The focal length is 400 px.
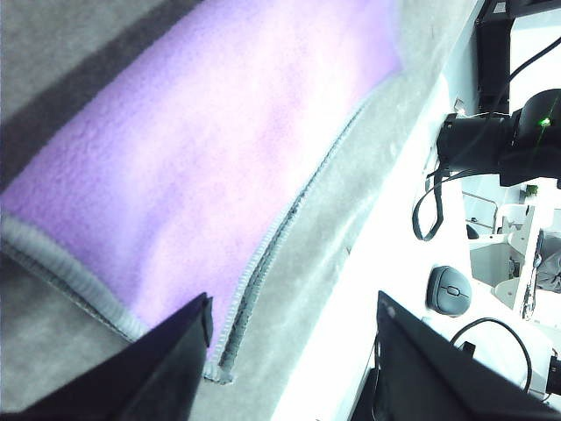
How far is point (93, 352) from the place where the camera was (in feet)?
0.467

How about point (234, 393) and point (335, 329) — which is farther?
point (335, 329)

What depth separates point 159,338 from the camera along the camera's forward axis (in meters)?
0.093

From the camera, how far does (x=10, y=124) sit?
0.372 ft

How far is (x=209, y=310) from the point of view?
0.377 feet

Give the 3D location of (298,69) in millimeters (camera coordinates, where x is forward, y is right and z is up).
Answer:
(207, 3, 73)

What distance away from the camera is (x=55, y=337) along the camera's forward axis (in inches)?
5.16

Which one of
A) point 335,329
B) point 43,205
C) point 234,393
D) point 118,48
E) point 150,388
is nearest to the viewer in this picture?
point 150,388

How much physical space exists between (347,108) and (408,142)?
12.6 centimetres

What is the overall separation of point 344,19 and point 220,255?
168 mm

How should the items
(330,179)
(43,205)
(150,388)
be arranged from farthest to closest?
1. (330,179)
2. (43,205)
3. (150,388)

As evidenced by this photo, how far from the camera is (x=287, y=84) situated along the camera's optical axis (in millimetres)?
200

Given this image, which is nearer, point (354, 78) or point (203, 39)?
point (203, 39)

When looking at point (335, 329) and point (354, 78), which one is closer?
point (354, 78)

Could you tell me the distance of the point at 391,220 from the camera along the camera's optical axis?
1.186 ft

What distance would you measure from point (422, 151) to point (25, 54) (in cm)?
35.9

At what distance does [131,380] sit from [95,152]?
0.071 metres

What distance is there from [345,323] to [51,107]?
0.247 meters

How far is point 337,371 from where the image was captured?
30.3 centimetres

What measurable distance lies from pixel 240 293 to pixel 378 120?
0.616ft

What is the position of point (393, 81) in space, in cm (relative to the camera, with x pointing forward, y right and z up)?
(32.8, 8.3, 10.6)

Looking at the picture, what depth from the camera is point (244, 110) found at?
0.573ft

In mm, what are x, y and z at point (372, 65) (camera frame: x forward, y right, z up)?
(291, 58, 105)
